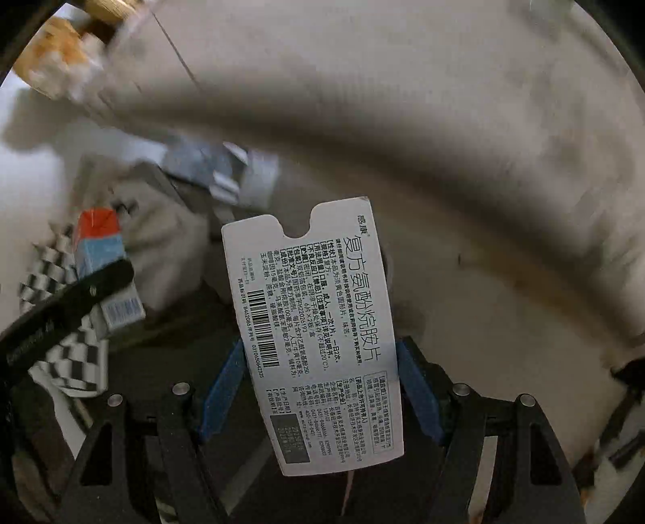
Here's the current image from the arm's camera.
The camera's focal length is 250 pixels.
[request] I need to know which is nearer the camera, point column 125, row 152 or the flat white medicine box at pixel column 315, row 335.
[reply] the flat white medicine box at pixel column 315, row 335
[request] I need to know which is nearer the camera, point column 185, row 292 or point column 333, row 387.
[reply] point column 333, row 387
[request] I need to know which is nearer the camera, point column 298, row 405 or point column 134, row 250.
[reply] point column 298, row 405
[request] How far back from the lens is point column 161, row 205, in centimeters?
[reply] 45.0 centimeters
[request] Report the depth value at point column 172, row 210. In centimeters, please.
[reply] 46.0 centimeters
[request] If you measured straight from the flat white medicine box at pixel column 315, row 335 to point column 161, row 205 with a ruler, what would you get, in centimeters?
[reply] 50.9 centimeters
[request] Next, the distance between point column 333, row 387 and point column 298, row 405. In centimeters, please.
[reply] 2.2 centimeters
